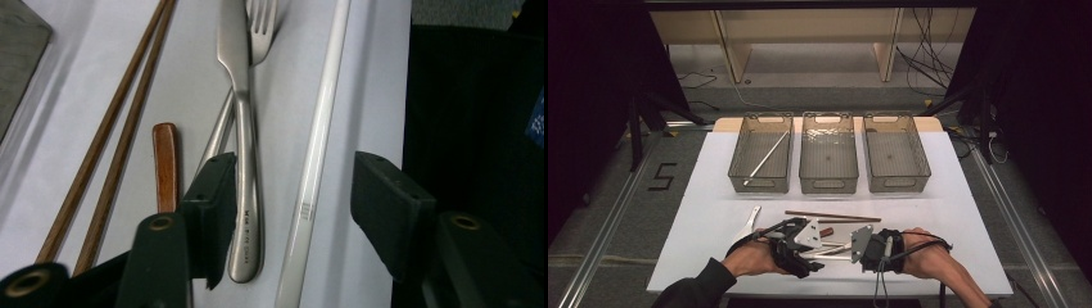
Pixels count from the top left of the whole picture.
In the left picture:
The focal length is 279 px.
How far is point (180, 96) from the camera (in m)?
0.191
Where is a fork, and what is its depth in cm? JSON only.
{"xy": [260, 24], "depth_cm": 19.8}
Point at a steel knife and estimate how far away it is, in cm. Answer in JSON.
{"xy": [240, 135], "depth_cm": 17.3}
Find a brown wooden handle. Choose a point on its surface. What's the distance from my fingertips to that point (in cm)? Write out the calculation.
Where the fingertips would meet: at (295, 172), depth ≈ 11.4 cm
Brown wooden handle: at (164, 164), depth ≈ 17.1 cm
Ahead = object depth - fingertip depth = 17.1 - 11.4 = 5.7 cm
Right of the fingertips ≈ -7.5 cm
Down from the fingertips ≈ -0.1 cm
Straight-line distance = sqrt(ahead^2 + right^2 + down^2) = sqrt(5.7^2 + (-7.5)^2 + (-0.1)^2) = 9.4 cm
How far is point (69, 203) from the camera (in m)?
0.172
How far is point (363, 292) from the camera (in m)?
0.151
